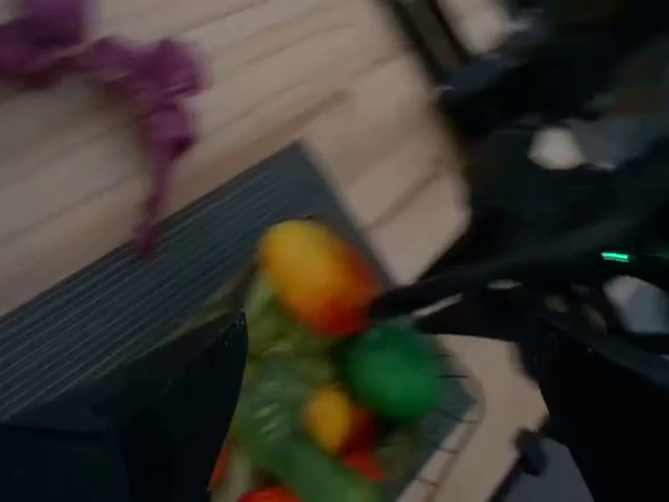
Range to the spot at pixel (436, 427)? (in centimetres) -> 49.4
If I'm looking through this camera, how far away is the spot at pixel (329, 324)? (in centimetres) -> 27.1
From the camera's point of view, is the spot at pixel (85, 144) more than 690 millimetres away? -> No.
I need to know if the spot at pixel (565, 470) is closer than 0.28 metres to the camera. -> No.
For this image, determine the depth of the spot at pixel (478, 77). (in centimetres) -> 54.0
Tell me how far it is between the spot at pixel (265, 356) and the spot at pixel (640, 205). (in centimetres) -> 23.2
